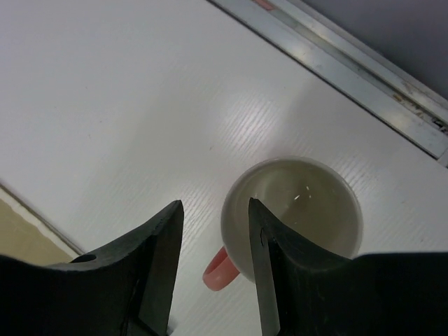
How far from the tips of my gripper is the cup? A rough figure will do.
That's about 94 millimeters.
